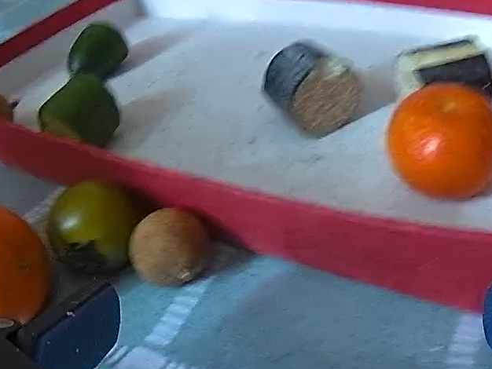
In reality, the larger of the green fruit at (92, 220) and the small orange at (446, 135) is the small orange.
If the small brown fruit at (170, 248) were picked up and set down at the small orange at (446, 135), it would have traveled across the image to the right.
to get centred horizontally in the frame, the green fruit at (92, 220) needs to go right.
